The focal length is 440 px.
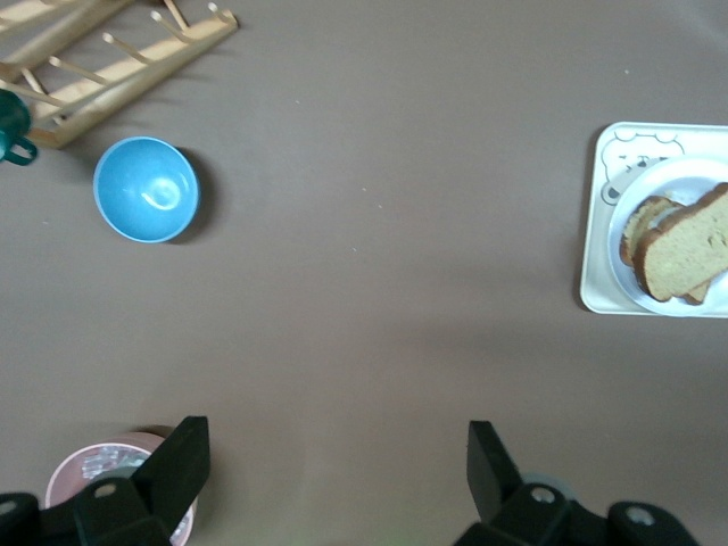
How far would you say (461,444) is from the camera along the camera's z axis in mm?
673

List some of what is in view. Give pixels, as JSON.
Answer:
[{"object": "pink bowl", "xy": [97, 472]}]

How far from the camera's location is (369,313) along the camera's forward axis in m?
0.64

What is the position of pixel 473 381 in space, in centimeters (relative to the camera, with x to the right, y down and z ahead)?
(15.9, 15.5, 65.9)

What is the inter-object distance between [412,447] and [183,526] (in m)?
0.35

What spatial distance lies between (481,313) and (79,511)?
59.2cm

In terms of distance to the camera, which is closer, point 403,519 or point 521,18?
point 521,18

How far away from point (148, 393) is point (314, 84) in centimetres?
51.2

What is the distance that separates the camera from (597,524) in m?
0.10

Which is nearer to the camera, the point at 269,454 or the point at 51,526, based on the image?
the point at 51,526

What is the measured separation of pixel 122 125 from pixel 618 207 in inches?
27.44

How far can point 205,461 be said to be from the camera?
5.88 inches

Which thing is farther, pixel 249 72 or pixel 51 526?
pixel 249 72

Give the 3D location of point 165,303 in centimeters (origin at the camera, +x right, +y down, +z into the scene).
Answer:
(-29.6, 3.7, 64.3)

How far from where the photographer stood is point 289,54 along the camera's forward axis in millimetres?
592

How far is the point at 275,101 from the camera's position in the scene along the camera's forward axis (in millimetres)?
602

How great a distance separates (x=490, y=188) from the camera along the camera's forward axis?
61.8cm

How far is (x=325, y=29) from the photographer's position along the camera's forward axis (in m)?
0.59
